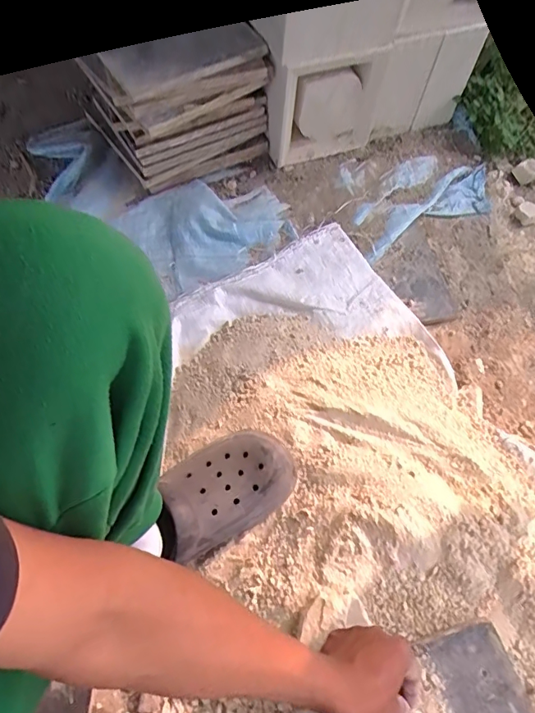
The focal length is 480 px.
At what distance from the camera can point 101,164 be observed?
3.321 feet

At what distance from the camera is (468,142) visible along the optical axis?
3.263ft

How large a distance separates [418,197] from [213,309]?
0.480 m

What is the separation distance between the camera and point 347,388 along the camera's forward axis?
0.679 metres

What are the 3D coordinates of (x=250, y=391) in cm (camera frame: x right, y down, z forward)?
(-2.4, 5.0, 68.6)

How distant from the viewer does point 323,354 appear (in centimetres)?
73.9

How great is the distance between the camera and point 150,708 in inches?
21.26

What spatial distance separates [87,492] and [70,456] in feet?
0.105

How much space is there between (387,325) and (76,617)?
64.4cm

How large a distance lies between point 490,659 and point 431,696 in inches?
3.05

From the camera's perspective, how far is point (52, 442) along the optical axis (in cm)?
23.3

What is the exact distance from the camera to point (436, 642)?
0.525 metres

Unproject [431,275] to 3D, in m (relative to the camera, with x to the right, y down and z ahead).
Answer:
(0.292, -0.144, 0.851)

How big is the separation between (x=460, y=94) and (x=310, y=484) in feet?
2.821

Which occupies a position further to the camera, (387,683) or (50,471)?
(387,683)

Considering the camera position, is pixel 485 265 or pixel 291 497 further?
pixel 485 265

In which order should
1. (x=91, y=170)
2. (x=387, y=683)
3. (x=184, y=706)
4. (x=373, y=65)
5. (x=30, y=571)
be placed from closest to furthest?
(x=30, y=571)
(x=387, y=683)
(x=184, y=706)
(x=373, y=65)
(x=91, y=170)

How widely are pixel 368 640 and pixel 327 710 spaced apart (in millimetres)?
83

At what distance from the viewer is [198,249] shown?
2.802 ft

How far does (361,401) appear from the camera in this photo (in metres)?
0.659

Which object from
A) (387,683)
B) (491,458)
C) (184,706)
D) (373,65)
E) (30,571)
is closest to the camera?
(30,571)

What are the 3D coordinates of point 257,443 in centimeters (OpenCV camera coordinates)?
(-1.2, 10.4, 56.9)

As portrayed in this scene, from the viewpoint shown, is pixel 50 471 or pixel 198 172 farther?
pixel 198 172
